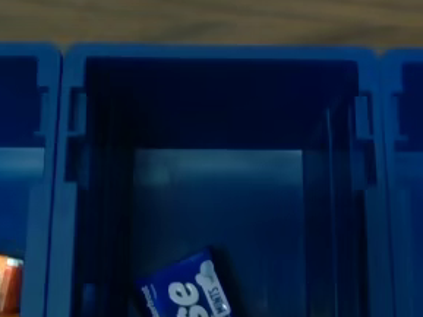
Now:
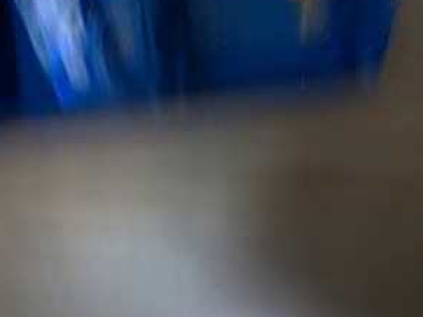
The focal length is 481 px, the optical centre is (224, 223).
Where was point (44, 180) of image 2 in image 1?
out of view
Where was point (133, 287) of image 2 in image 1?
out of view
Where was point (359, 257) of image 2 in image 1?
out of view
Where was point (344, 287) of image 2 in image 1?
out of view
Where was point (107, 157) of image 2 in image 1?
out of view
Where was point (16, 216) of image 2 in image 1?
out of view
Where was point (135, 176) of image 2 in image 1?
out of view
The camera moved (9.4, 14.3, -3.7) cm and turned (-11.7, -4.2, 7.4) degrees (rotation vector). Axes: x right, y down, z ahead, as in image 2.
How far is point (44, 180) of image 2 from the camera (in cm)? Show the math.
Match in image 1: out of view, so can't triangulate
Estimated depth ≈ 26.1 cm
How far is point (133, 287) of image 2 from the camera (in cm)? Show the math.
Match in image 1: out of view, so can't triangulate
Estimated depth ≈ 25.8 cm
